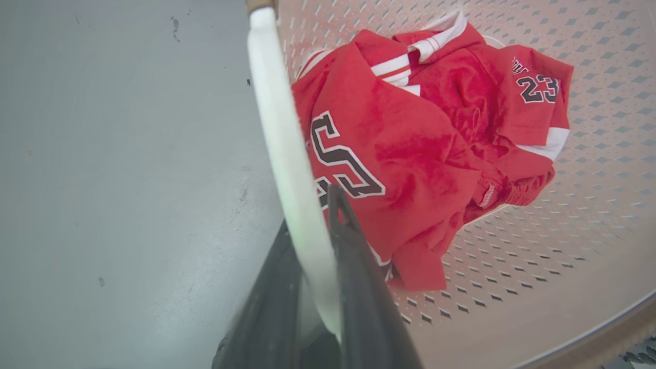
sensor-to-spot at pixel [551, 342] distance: 21.0 cm
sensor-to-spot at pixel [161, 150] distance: 35.9 cm
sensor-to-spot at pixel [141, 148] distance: 35.8 cm
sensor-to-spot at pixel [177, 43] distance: 38.9 cm
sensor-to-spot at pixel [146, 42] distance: 38.5 cm
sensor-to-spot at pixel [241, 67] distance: 38.7 cm
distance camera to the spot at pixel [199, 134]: 36.9 cm
